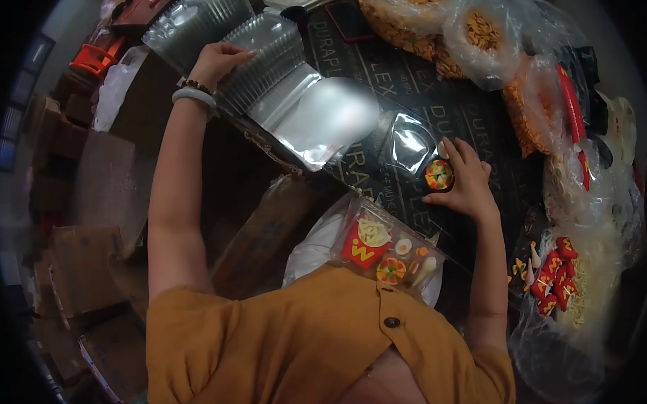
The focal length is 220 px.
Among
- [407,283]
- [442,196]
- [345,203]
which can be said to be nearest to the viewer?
[442,196]

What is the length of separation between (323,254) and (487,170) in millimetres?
370

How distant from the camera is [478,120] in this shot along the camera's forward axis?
0.374m

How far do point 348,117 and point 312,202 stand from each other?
9.18 inches

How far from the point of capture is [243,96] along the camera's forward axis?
363mm

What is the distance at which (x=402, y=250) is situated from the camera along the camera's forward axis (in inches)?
14.99

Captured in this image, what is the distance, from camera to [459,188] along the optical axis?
0.316 m

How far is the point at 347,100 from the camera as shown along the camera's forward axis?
394 mm

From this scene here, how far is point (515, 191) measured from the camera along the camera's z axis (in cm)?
35.6

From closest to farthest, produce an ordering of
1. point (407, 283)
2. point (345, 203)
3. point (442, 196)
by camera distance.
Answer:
point (442, 196) → point (407, 283) → point (345, 203)

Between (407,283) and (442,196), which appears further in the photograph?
(407,283)

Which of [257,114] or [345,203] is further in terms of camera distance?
[345,203]

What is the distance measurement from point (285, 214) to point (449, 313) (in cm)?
60.6

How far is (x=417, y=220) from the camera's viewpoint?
37.5cm

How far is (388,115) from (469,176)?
19.2 cm

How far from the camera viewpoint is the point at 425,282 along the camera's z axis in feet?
1.245

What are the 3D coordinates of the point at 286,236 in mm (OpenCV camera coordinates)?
(-96, 90, 563)

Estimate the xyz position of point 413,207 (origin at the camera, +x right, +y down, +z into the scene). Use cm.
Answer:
(16.5, 1.0, 37.7)

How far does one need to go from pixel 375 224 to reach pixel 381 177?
88 mm

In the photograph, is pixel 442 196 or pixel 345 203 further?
pixel 345 203

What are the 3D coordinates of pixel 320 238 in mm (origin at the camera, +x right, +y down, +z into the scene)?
(-6, 83, 496)

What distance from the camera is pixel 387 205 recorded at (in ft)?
1.247

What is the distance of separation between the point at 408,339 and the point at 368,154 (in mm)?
310
